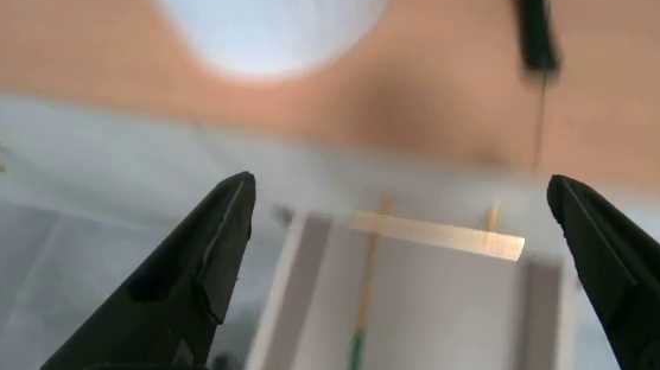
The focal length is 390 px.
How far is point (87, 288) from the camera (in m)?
1.02
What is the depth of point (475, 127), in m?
0.22
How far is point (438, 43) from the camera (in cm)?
24.1
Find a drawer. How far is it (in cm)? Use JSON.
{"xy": [470, 336], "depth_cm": 58.9}
